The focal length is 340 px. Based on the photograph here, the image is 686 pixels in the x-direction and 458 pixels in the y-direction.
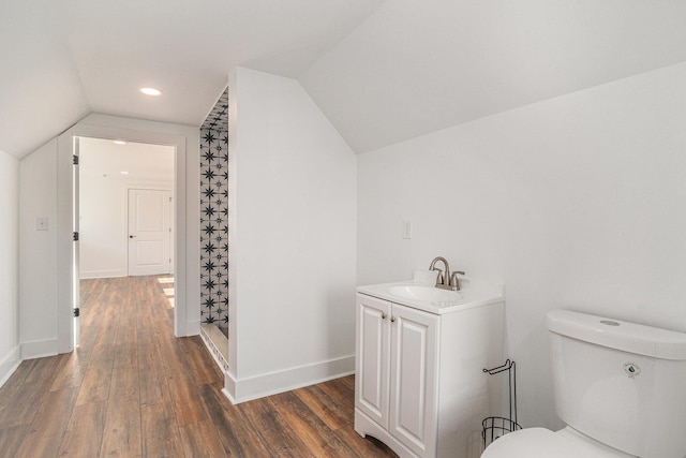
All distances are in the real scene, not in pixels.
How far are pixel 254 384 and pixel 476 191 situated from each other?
188 cm

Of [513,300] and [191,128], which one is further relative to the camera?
[191,128]

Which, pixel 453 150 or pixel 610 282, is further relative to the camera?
pixel 453 150

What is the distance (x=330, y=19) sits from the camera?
1.77m

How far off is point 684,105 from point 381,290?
4.69ft

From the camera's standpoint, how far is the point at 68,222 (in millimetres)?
3139

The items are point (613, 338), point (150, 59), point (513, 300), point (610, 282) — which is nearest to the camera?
point (613, 338)

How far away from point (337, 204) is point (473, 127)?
1194 millimetres

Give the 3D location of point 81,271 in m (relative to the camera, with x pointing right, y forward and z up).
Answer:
(-5.37, 7.07, -0.88)

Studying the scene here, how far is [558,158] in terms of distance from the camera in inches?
59.1

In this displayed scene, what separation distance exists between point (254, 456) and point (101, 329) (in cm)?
301

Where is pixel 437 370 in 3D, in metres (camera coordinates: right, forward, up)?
(0.41, 1.49, -0.61)

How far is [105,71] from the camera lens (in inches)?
92.7

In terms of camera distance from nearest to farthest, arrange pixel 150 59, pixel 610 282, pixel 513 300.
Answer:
pixel 610 282 → pixel 513 300 → pixel 150 59

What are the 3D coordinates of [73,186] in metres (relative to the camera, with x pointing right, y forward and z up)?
(-2.49, 3.18, 0.40)

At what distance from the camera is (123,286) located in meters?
6.27

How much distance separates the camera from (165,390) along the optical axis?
2432 millimetres

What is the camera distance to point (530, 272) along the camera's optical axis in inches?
63.7

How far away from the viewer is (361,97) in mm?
2252

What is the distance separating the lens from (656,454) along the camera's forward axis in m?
1.06

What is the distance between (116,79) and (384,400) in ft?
9.17

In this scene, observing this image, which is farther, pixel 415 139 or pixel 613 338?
pixel 415 139

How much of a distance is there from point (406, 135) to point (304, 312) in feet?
4.75
